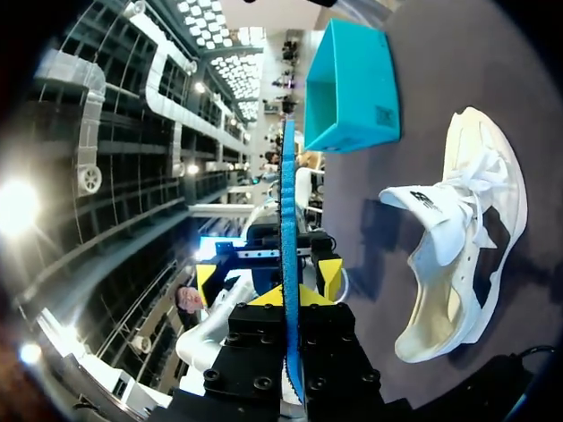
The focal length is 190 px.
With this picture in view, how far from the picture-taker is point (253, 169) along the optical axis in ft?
25.630

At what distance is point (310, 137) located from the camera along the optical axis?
64.4 cm

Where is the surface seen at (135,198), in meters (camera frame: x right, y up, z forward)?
(-4.196, 0.401, 4.211)

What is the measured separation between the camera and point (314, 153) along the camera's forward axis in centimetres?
239.6

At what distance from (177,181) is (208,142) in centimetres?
234.0

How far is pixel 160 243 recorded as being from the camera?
5164 mm

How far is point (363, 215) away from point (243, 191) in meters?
7.113

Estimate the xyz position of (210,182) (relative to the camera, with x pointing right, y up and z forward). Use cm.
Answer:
(-308.1, 123.1, 775.0)

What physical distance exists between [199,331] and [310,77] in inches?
36.33

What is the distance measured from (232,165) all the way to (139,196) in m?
4.332

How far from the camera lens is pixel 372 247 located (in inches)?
16.85

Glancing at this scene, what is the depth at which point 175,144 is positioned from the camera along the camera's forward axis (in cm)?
552.2

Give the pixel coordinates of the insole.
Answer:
[287, 201]

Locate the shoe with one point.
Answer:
[459, 257]

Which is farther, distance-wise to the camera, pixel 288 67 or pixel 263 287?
pixel 288 67

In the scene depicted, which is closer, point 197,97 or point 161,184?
point 161,184

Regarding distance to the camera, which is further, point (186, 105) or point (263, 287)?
point (186, 105)

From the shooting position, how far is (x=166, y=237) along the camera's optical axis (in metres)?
5.498

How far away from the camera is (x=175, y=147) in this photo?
5.584 metres
